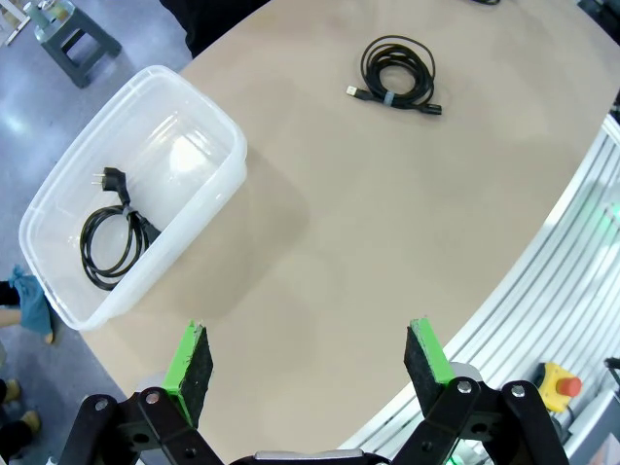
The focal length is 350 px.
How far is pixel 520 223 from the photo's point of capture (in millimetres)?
458

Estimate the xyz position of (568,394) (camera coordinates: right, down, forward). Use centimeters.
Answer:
(45.4, 28.0, 45.0)

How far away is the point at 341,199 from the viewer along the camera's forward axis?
18.96 inches

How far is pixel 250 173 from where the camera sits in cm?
49.7

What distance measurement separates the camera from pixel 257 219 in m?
0.48

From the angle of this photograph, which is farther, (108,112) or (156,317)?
(156,317)

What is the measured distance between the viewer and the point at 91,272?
1.516ft

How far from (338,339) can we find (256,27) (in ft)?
1.72

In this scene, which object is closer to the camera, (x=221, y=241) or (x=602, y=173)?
(x=221, y=241)

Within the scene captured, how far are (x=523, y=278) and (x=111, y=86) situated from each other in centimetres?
197.0

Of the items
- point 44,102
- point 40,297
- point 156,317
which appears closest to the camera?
point 156,317

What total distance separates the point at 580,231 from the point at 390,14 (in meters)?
0.57

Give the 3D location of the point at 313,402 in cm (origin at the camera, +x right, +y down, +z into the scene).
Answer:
(0.5, 22.9, 44.1)

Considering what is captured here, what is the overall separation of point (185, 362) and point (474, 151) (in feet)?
1.63

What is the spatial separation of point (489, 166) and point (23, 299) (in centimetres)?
183.1

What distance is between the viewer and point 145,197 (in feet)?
1.61

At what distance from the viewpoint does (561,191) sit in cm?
46.0

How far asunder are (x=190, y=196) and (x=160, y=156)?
86 mm

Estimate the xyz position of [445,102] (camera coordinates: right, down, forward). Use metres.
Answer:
(0.209, -0.202, 0.495)

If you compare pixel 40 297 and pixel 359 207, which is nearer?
pixel 359 207

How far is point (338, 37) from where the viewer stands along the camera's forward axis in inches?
20.72

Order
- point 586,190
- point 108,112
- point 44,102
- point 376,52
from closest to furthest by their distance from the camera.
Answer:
point 108,112 < point 376,52 < point 586,190 < point 44,102

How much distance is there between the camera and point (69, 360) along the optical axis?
1.36m
